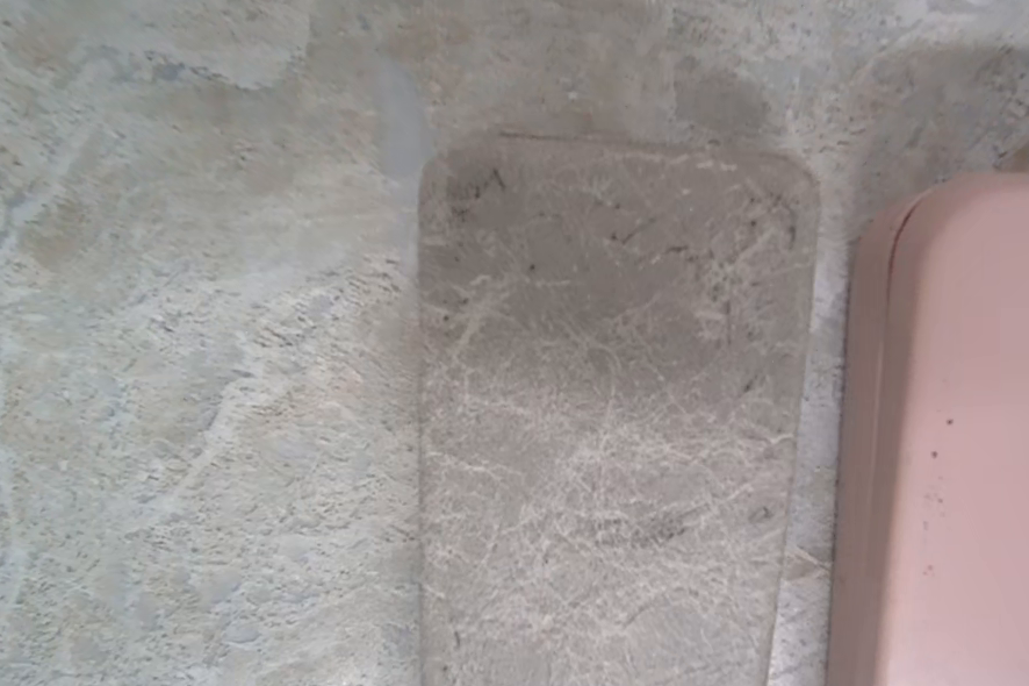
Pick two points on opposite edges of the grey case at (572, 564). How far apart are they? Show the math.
Physical size ~ 6.4 cm
Edges: (420, 559), (780, 572)
Size in the image = sqrt((780 - 420)**2 + (572 - 559)**2) = 360 px
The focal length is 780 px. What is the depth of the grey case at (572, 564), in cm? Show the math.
Distance = focal length * physical size / size in the image = 780 * 6.4 / 360 = 13.9 cm
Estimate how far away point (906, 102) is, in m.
0.152
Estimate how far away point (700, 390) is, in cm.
13.0
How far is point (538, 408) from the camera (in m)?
0.131
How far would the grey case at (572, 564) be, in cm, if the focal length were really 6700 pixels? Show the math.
Distance = focal length * physical size / size in the image = 6700 * 6.4 / 360 = 119.1 cm
